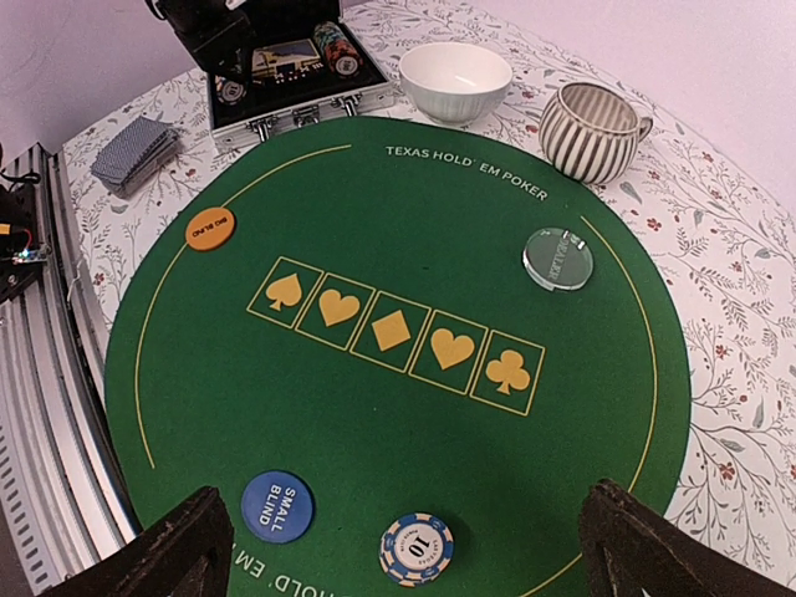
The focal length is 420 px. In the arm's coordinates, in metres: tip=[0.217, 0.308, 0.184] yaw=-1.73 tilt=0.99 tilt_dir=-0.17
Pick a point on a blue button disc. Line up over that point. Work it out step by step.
Blue button disc: pixel (277, 506)
Going straight down, the gripper lands at: (405, 523)
Gap right in the picture ≈ -0.081 m
Gap up in the picture ≈ 0.009 m
Picture right, in the arm's axes = (cos(yaw), sin(yaw)) = (cos(-1.73), sin(-1.73)) = (-0.159, -0.987)
Picture up, in the arm's axes = (-sin(yaw), cos(yaw)) = (0.987, -0.159)
Move = gap right × picture right + gap up × picture up = -0.081 × (-0.159, -0.987) + 0.009 × (0.987, -0.159) = (0.022, 0.079) m
New position = tip + move = (0.217, 0.308) + (0.022, 0.079) = (0.239, 0.387) m
Length of the move = √(0.022² + 0.079²) = 0.082 m
Lined up to begin with (within 0.02 m)? 0.082 ≥ 0.02, so no
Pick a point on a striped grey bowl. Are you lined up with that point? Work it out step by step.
Striped grey bowl: pixel (592, 131)
Going straight down, the gripper lands at: (405, 523)
Gap right in the picture ≈ 0.174 m
Gap up in the picture ≈ 0.288 m
Picture right, in the arm's axes = (cos(yaw), sin(yaw)) = (cos(-1.73), sin(-1.73)) = (-0.159, -0.987)
Picture up, in the arm's axes = (-sin(yaw), cos(yaw)) = (0.987, -0.159)
Move = gap right × picture right + gap up × picture up = 0.174 × (-0.159, -0.987) + 0.288 × (0.987, -0.159) = (0.257, -0.218) m
New position = tip + move = (0.217, 0.308) + (0.257, -0.218) = (0.474, 0.090) m
Length of the move = √(0.257² + (-0.218)²) = 0.337 m
Lined up (within 0.02 m)? 0.337 ≥ 0.02, so no
